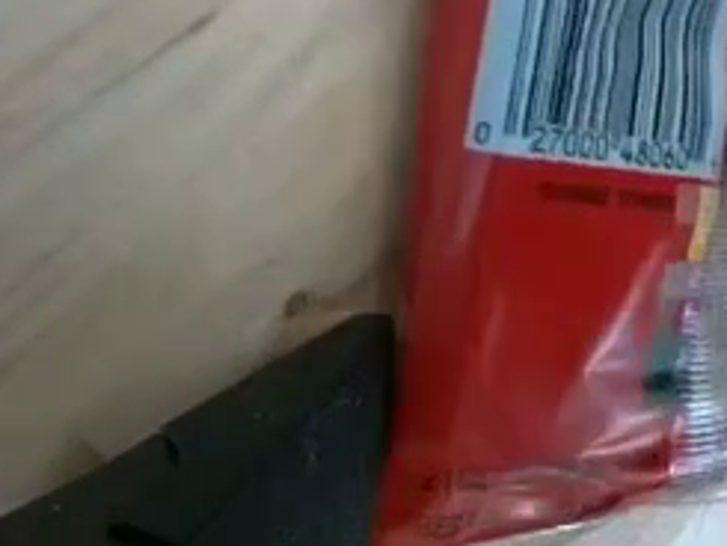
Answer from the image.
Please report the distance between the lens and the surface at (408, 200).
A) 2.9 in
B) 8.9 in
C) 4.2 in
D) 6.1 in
C) 4.2 in

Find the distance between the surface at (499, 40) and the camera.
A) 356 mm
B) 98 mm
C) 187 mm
B) 98 mm

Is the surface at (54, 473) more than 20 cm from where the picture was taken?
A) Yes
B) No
B) No

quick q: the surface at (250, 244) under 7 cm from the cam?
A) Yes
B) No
B) No

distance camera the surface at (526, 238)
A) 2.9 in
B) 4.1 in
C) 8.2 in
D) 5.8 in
B) 4.1 in

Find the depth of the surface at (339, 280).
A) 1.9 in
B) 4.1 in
B) 4.1 in

